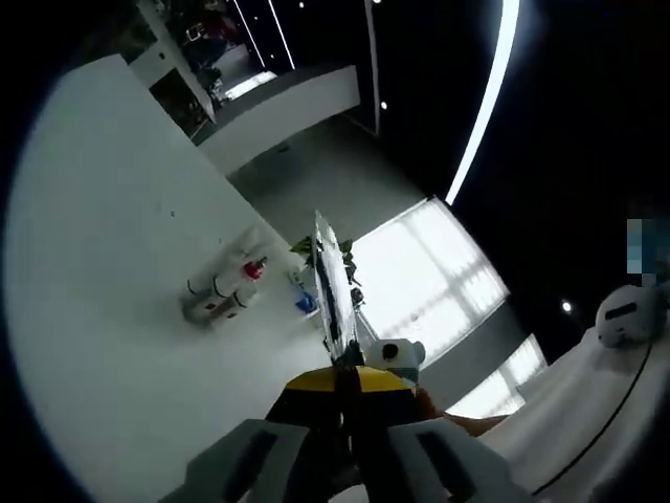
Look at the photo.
In this image, the depth of the surface at column 184, row 354 is roughly 0.8 feet.
Weighing the surface at column 340, row 82 against the surface at column 216, row 342 for camera distance, the nearer is the surface at column 216, row 342.
The distance between the lens and the surface at column 295, row 97 is 6.6 feet.
Of the two, the surface at column 165, row 195 and the surface at column 254, row 127, the farther is the surface at column 254, row 127.
